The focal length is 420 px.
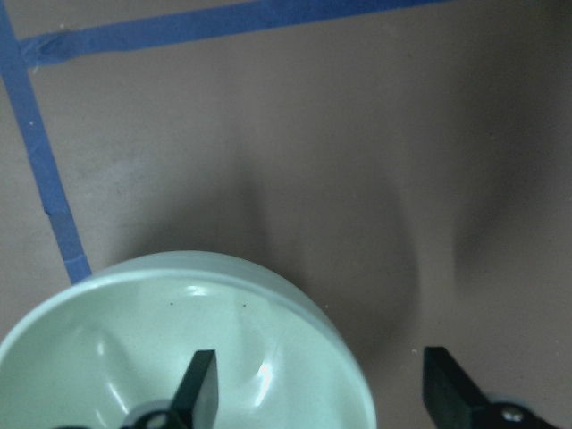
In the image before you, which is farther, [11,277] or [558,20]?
[11,277]

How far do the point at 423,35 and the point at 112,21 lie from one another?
0.378 ft

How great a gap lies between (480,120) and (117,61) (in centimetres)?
14.3

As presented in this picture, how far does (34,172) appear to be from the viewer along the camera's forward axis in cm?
17.0

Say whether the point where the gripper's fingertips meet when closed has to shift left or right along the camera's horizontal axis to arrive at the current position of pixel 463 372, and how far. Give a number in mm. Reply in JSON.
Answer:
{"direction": "right", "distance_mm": 42}

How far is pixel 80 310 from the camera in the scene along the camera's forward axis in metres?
0.163

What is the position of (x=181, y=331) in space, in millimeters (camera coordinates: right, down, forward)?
(-48, 53, 190)

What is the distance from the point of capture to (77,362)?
17.3cm

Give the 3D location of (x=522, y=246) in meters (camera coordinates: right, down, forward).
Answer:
(0.105, 0.014, 0.185)

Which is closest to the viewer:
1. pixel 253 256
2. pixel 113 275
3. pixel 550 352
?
pixel 113 275

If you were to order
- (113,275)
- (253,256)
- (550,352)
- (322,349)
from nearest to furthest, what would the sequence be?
(113,275) < (322,349) < (253,256) < (550,352)

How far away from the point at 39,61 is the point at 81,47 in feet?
0.056

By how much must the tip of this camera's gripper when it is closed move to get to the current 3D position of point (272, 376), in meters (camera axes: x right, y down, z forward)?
(-0.019, 0.018, 0.034)

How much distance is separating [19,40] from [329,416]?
0.613ft

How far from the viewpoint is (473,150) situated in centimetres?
17.0

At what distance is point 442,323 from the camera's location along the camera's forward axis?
198 mm

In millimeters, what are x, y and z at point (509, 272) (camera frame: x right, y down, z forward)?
(101, 26, 189)

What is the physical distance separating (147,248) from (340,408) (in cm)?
10.3

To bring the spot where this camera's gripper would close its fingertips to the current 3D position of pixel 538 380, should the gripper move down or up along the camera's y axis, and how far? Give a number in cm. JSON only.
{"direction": "down", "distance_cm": 2.7}

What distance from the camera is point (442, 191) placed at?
17.6 centimetres

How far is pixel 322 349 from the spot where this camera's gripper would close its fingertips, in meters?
0.006

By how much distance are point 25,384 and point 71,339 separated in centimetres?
2.2

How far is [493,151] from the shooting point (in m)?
0.171

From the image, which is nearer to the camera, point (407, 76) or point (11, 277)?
point (407, 76)

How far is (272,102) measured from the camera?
16.2 centimetres

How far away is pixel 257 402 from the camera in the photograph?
199 mm
